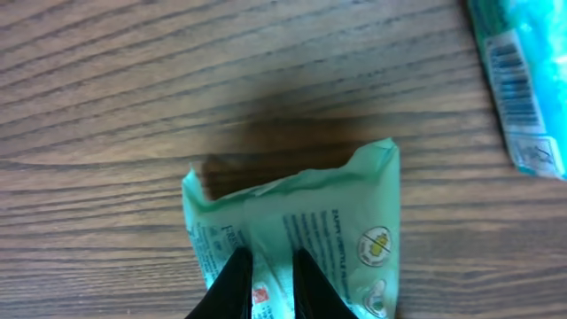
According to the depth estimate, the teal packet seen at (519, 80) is 0.085 m from the camera.
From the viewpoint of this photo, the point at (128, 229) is 0.131 m away.
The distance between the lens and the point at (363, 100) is 0.108 m.
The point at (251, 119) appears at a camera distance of 0.115 m.
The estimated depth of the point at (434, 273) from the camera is 0.118 m.
